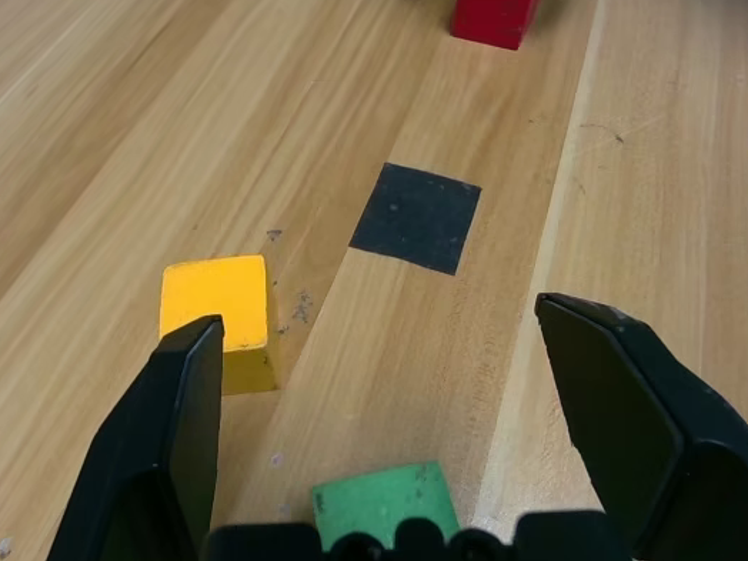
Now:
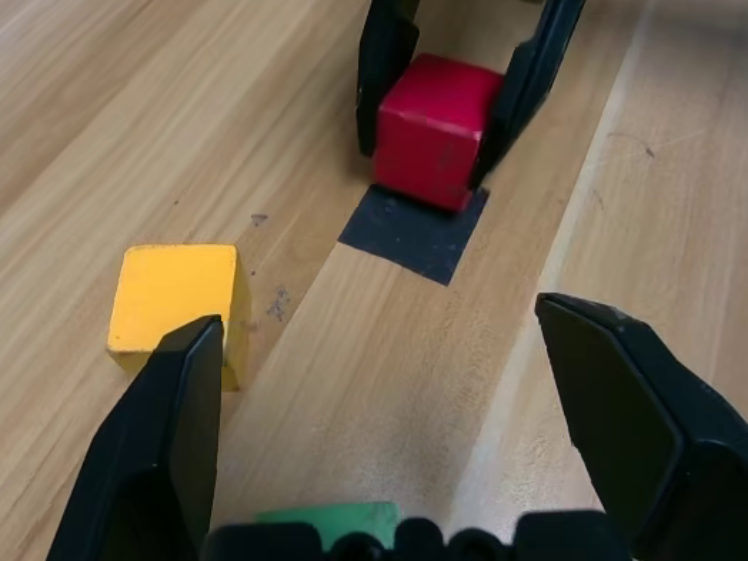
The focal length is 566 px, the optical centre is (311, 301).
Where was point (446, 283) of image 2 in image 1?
[452, 273]
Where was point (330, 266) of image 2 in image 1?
[345, 269]
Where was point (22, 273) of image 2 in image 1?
[59, 306]
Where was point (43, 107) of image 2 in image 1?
[58, 155]
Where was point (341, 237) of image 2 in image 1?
[352, 243]
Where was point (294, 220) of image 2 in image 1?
[306, 232]
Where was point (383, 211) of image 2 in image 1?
[387, 216]
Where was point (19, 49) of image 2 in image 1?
[28, 105]
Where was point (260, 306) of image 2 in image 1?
[286, 311]
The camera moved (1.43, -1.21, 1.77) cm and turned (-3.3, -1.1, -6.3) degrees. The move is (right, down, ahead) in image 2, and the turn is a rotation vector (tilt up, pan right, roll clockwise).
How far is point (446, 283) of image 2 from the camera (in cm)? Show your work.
In image 1: (452, 273)
Lens distortion: small
Corrected for the turn = (452, 273) rotated by (3.3, 1.1, 6.3) degrees = (468, 256)
Shift in y = 256 - 283 = -27 px
Pixels from centre = 256 - 301 = -45 px
Depth = (focal length * move down - pixels from centre * move ahead) / shift = (566 * (-1.21) - (-45) * 1.77) / (-27) = (-684.86 - (-79.65)) / (-27) = -605.21 / (-27) = 22.4 cm
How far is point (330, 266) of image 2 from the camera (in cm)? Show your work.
In image 1: (345, 269)
Lens distortion: small
Corrected for the turn = (345, 269) rotated by (3.3, 1.1, 6.3) degrees = (361, 241)
Shift in x = 361 - 330 = 31 px
Pixels from centre = 361 - 311 = 50 px
Depth = (focal length * move right - pixels from centre * move ahead) / shift = (566 * 1.43 - 50 * 1.77) / 31 = (809.38 - 88.5) / 31 = 720.88 / 31 = 23.3 cm
